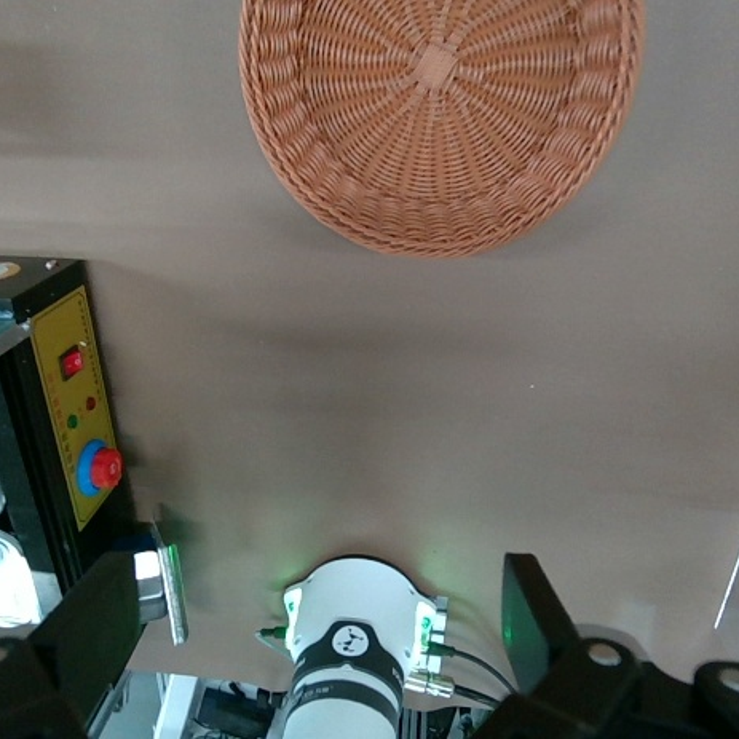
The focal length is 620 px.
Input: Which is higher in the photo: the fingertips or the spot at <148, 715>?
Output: the fingertips
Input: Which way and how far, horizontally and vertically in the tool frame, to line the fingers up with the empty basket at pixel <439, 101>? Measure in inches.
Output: 2.8 to the right, 8.2 up
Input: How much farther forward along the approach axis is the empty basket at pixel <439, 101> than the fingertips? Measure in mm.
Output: 384
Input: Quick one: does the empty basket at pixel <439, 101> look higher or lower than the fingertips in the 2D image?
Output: higher
